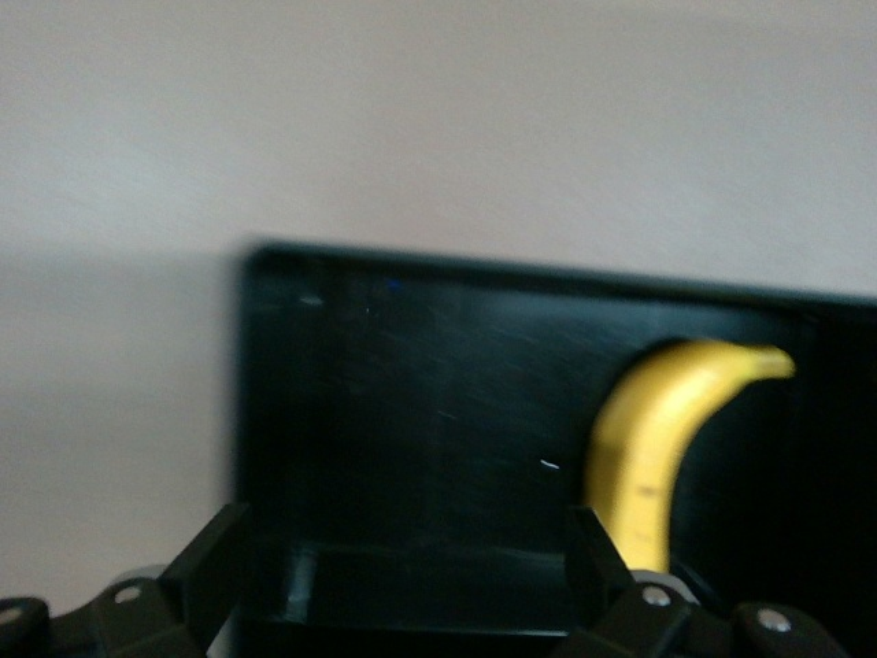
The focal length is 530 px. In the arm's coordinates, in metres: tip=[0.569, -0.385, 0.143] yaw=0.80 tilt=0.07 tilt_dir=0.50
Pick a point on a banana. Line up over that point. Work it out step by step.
Banana: pixel (659, 405)
Where the gripper would land: (409, 414)
Error right in the picture ≈ 0.131 m
Error up in the picture ≈ 0.010 m
Picture right, in the arm's axes = (cos(yaw), sin(yaw)) = (cos(0.80), sin(0.80)) = (0.697, 0.717)
Picture up, in the arm's axes = (-sin(yaw), cos(yaw)) = (-0.717, 0.697)
Move = error right * picture right + error up * picture up = 0.131 * (0.697, 0.717) + 0.010 * (-0.717, 0.697) = (0.084, 0.101) m
Goal = tip + move = (0.569, -0.385) + (0.084, 0.101) = (0.653, -0.284) m
Distance to move = sqrt(0.084^2 + 0.101^2) = 0.131 m
Lined up before moving (within 0.02 m)? 0.131 >= 0.02, so no
